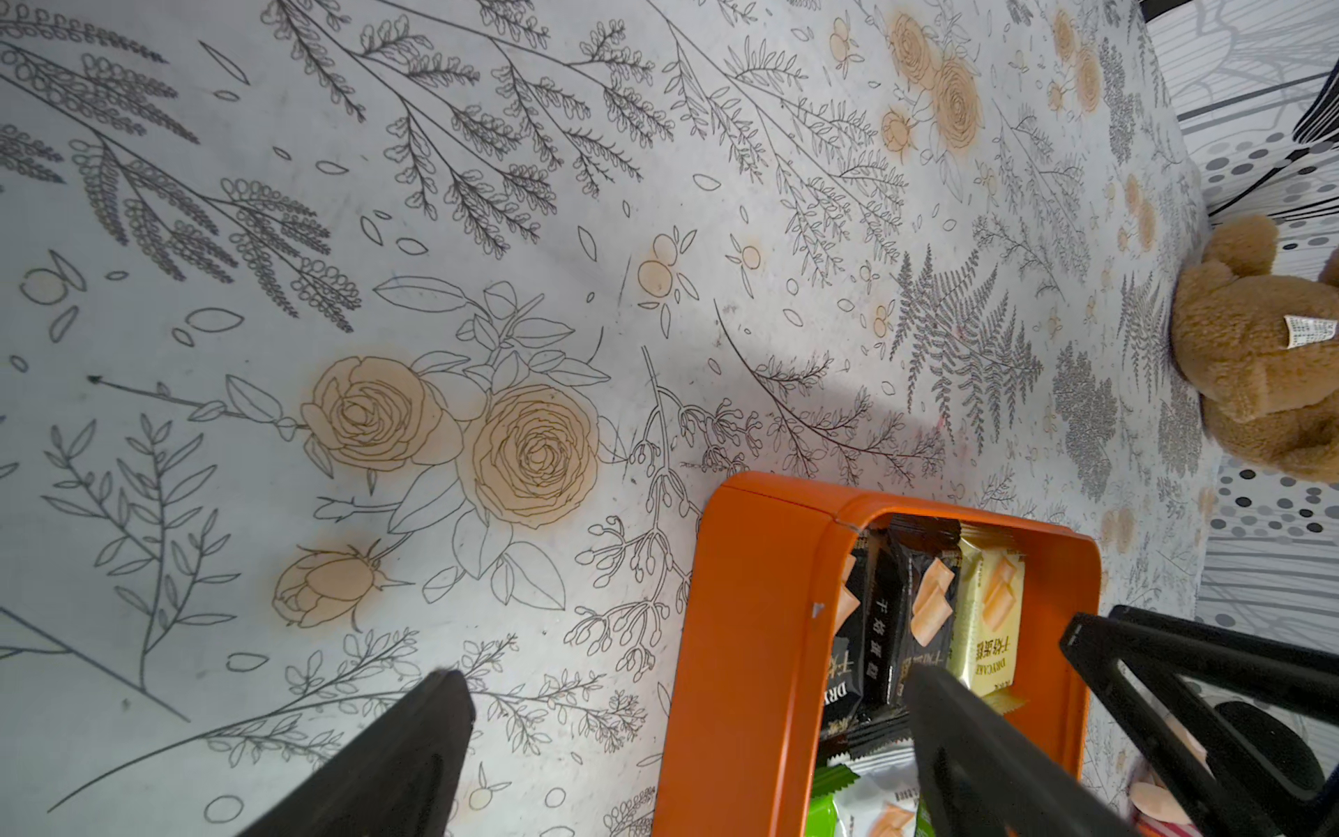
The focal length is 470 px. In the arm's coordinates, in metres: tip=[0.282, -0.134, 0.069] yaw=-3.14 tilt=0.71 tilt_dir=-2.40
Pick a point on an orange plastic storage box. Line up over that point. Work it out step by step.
Orange plastic storage box: at (778, 533)
Where the gripper would land: (572, 592)
Gap right in the picture ~ 0.050 m
Gap up in the picture ~ 0.018 m
Picture right, in the arm's axes = (cos(yaw), sin(yaw)) = (cos(-3.14), sin(-3.14)) = (-1.000, -0.002)
Picture up, in the arm's axes = (-sin(yaw), cos(yaw)) = (0.002, -1.000)
Move = gap right * picture right + gap up * picture up = 0.050 * (-1.000, -0.002) + 0.018 * (0.002, -1.000) = (-0.050, -0.018) m
New position = tip + move = (0.282, -0.134) + (-0.050, -0.018) = (0.232, -0.152) m
Distance to move = sqrt((-0.050)**2 + (-0.018)**2) = 0.053 m
Lined up before the move (within 0.02 m)? 0.053 >= 0.02, so no
